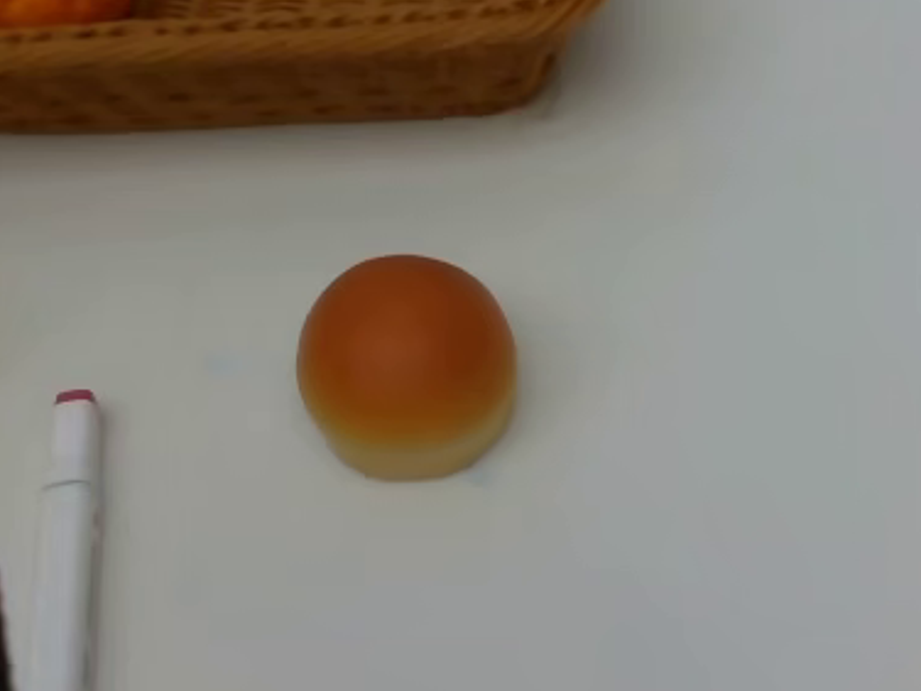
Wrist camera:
1. Left or right of the gripper: the bread bun at (407, 366)?
1) left
2) right
1
2. Measured only along the gripper's pointing direction, how far away from the fingertips is the bread bun at (407, 366)?
1) 26.4 cm
2) 38.6 cm
1
